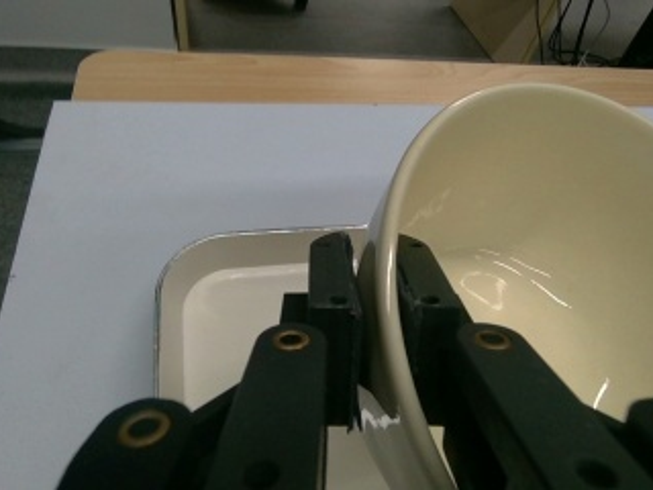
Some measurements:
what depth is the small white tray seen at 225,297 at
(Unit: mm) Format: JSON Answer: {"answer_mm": 196}
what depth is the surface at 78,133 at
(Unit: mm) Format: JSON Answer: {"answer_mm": 245}
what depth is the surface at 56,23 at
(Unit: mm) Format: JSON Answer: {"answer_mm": 1119}
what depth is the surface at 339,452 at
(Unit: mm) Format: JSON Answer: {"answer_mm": 162}
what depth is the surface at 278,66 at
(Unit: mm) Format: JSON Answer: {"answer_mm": 356}
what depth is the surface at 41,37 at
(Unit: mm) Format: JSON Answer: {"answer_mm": 1145}
